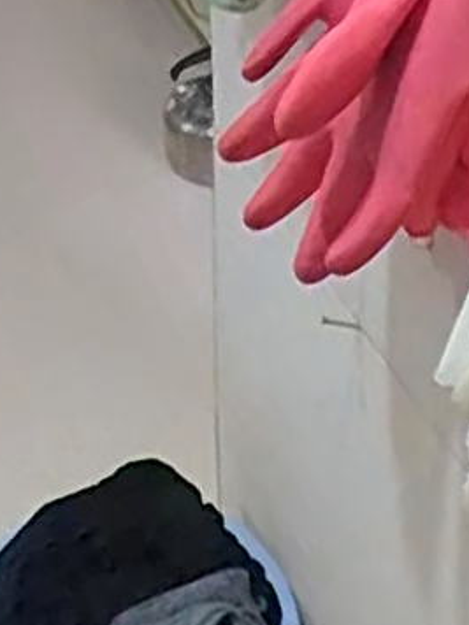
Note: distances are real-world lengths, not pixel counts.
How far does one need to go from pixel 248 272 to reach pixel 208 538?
10.15 inches

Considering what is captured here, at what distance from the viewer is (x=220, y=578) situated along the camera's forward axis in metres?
1.03

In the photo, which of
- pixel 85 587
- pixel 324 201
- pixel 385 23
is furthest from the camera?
pixel 85 587

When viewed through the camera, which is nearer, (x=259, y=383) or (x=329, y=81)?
(x=329, y=81)

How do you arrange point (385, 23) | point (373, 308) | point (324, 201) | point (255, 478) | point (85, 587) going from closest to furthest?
point (385, 23)
point (324, 201)
point (373, 308)
point (85, 587)
point (255, 478)

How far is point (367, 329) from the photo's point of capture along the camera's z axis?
720 mm

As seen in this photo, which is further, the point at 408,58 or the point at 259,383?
the point at 259,383

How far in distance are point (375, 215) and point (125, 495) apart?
2.137 ft

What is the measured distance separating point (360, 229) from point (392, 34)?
0.09m

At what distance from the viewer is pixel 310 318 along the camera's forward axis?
1.05 metres

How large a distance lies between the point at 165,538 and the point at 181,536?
0.01 m

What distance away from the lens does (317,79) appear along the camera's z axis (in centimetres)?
48.0

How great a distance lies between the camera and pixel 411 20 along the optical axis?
46.7cm

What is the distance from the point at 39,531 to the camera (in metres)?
1.07

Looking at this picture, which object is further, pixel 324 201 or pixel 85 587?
pixel 85 587

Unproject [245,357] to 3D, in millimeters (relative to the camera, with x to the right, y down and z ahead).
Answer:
(11, 44, 1102)

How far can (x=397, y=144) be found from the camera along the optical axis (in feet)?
1.57

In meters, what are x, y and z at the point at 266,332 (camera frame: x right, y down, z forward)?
(0.031, 0.019, 1.077)

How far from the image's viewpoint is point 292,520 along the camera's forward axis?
3.717ft

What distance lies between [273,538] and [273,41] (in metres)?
0.70

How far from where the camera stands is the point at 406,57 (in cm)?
47.5

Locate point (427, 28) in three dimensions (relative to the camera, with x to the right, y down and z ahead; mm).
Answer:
(83, -122, 462)

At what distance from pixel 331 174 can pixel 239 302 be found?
1.806 feet
